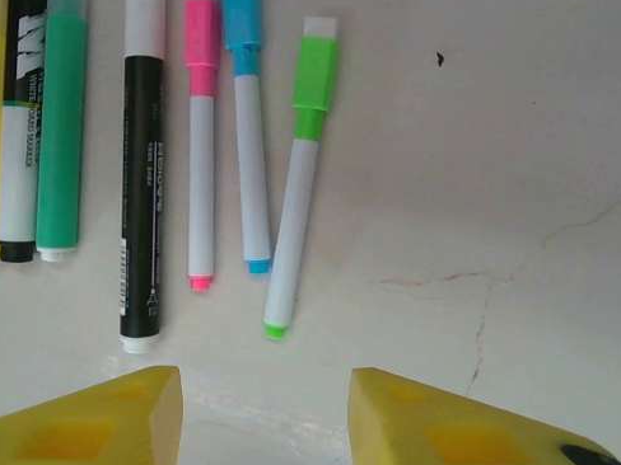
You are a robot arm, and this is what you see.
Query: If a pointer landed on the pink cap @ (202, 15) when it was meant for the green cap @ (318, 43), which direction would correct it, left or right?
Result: right
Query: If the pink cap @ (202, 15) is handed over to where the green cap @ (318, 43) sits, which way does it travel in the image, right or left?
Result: right
